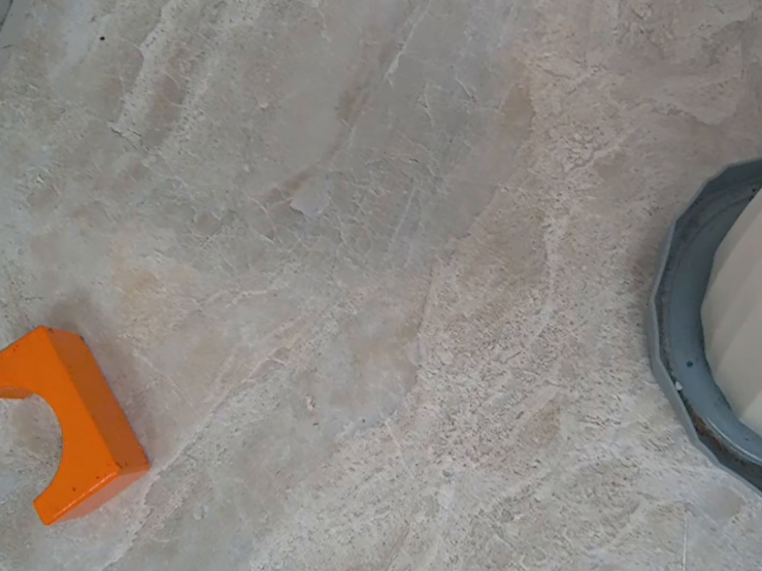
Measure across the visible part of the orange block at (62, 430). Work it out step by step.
Physical size ≈ 6.4 cm
Edge pixels: (16, 342), (101, 503)
Size in the image = √((101 - 16)² + (503 - 342)²) = 182 px
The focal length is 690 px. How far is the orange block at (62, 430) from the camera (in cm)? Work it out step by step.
Distance from the camera = focal length · physical size / size in the image = 690 · 6.4 / 182 = 24.3 cm
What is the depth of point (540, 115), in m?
0.306
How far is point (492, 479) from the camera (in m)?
0.273
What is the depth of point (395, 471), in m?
0.272
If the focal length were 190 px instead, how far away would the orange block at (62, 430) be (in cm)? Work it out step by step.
Distance from the camera = focal length · physical size / size in the image = 190 · 6.4 / 182 = 6.7 cm
